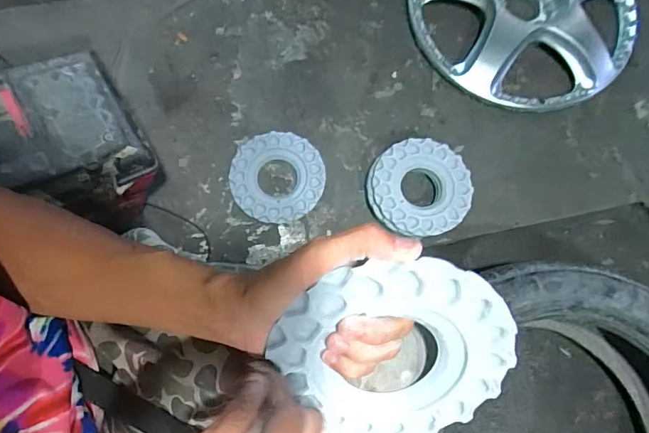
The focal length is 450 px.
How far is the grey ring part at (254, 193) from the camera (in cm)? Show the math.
Edge pixels: (228, 178), (326, 178)
Physical size ≈ 17.3 cm
Apparent size = 326 − 228 = 98 px
Distance from the camera = focal length × physical size ÷ apparent size = 450 × 17.3 ÷ 98 = 79.4 cm
